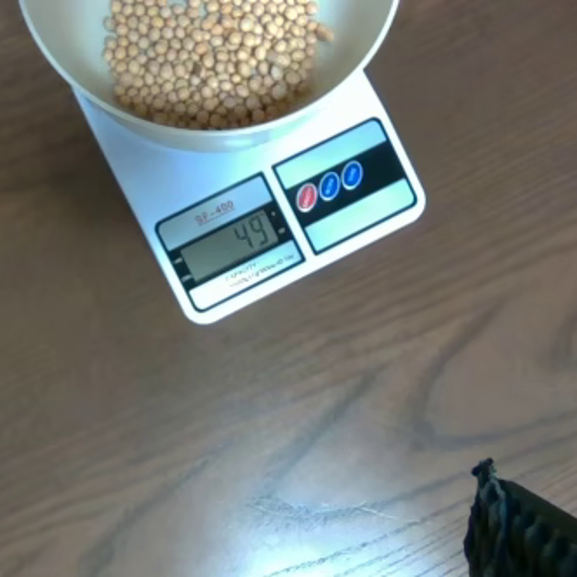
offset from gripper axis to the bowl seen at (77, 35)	Left by 0.074 meters and up by 0.073 meters
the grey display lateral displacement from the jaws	Right by 0.011 meters
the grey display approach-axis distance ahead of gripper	0.229 meters
